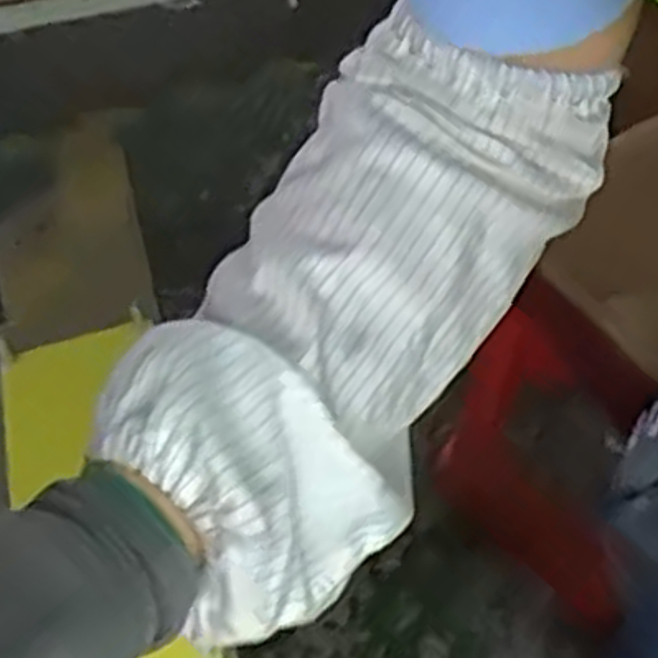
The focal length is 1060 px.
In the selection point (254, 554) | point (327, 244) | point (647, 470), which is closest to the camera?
point (254, 554)

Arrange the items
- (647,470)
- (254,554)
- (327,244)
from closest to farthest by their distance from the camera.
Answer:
(254,554) < (327,244) < (647,470)

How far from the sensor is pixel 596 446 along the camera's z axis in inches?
52.18

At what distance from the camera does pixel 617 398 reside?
1.33 m

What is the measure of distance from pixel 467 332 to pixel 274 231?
0.08 meters

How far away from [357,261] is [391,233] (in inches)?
0.62

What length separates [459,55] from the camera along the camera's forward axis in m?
0.36

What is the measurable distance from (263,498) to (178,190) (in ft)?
5.21

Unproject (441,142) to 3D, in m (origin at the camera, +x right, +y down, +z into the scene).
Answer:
(0.039, -0.065, 0.363)

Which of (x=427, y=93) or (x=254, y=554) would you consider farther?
(x=427, y=93)

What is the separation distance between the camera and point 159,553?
1.017 ft

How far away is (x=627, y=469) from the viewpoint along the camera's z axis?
83.2cm

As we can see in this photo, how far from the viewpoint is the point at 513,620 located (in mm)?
1251

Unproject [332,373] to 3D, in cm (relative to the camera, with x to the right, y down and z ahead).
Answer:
(0.1, 1.4, 34.5)

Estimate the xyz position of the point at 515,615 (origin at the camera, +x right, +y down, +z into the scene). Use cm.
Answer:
(21.8, 33.2, 125.2)

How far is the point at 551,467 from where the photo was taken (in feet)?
4.31

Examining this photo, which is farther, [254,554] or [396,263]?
[396,263]

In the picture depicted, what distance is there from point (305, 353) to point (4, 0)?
1244 millimetres

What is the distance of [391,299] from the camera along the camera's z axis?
0.35 metres

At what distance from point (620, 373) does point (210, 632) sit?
1073 millimetres

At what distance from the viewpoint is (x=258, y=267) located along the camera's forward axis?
0.36 metres

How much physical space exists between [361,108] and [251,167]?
1.60 metres

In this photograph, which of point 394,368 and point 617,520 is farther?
point 617,520
